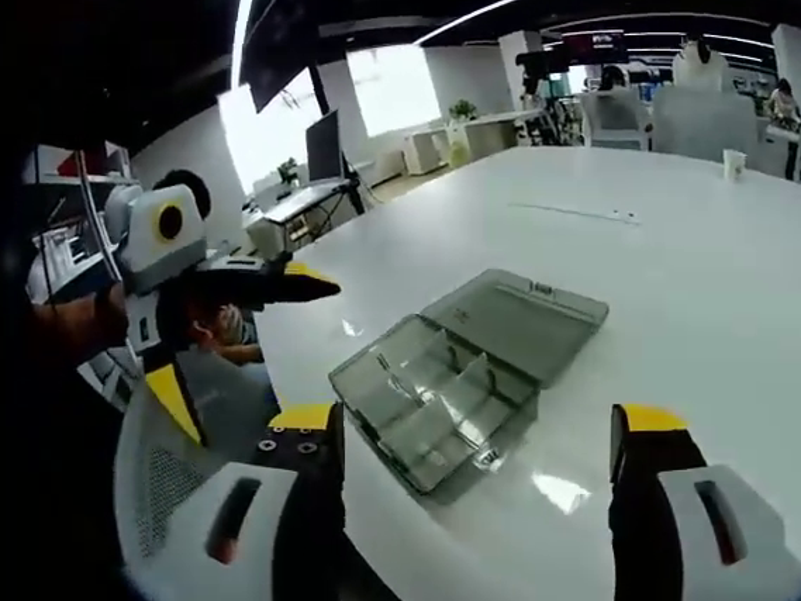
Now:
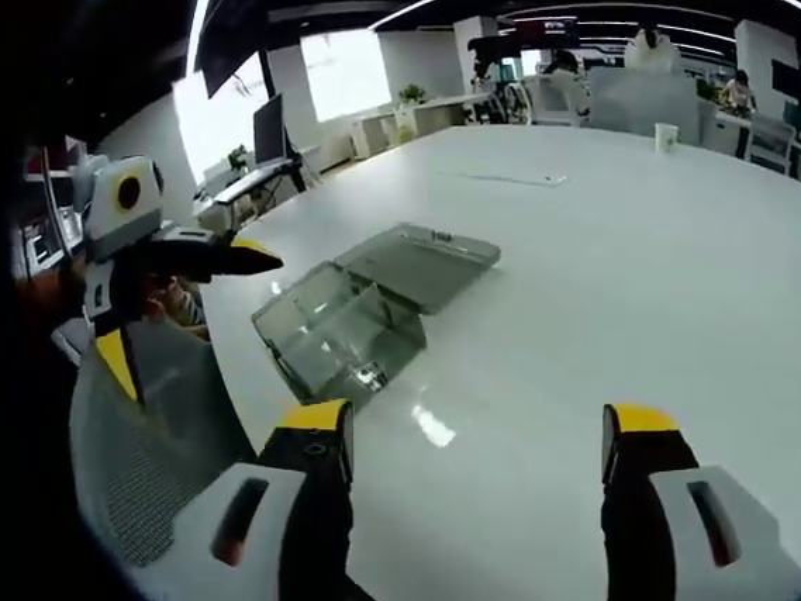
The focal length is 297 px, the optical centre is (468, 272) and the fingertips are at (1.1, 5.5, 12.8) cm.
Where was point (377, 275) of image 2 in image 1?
[475, 332]
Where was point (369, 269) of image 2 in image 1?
[463, 324]
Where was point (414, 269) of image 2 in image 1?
[516, 328]
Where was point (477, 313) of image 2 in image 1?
[588, 378]
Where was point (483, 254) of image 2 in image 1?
[590, 312]
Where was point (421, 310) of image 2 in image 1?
[539, 387]
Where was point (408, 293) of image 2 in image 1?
[516, 360]
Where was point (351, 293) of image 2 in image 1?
[446, 353]
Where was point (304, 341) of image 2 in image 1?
[393, 404]
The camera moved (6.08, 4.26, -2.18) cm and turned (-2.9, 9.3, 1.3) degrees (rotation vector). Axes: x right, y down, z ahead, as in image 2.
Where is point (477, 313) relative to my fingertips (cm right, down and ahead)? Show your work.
Match in image 1: (588, 378)
Lens distortion: too large to triangulate
Estimated depth ≈ 28.3 cm
Right of the camera = (x - centre x) * depth / focal length = (477 - 468) * 28.3 / 297 = 0.9 cm
Down from the camera = (y - centre y) * depth / focal length = (313 - 272) * 28.3 / 297 = 3.9 cm
Offset = (right, down, depth) - fingertips = (0.9, 3.9, 28.3) - (1.1, 5.5, 12.8) = (-0.2, -1.6, 15.5) cm
Would closing now pinch that exact spot? no
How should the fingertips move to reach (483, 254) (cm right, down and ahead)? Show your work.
Match in image 1: (590, 312)
Lens distortion: too large to triangulate
Estimated depth ≈ 32.0 cm
Right of the camera = (x - centre x) * depth / focal length = (483 - 468) * 32.0 / 297 = 1.6 cm
Down from the camera = (y - centre y) * depth / focal length = (254 - 272) * 32.0 / 297 = -1.9 cm
Offset = (right, down, depth) - fingertips = (1.6, -1.9, 32.0) - (1.1, 5.5, 12.8) = (0.5, -7.4, 19.2) cm
Would closing now pinch that exact spot? no
